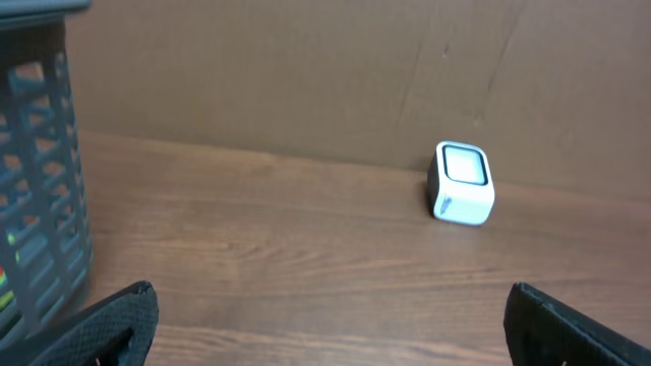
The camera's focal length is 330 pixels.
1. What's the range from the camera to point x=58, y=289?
273 millimetres
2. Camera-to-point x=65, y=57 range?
230 millimetres
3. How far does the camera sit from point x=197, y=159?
592 millimetres
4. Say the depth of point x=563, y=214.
617 millimetres
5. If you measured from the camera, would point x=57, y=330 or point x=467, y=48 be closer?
Point x=57, y=330
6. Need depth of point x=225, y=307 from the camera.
353 millimetres
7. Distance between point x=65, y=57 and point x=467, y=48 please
554 millimetres
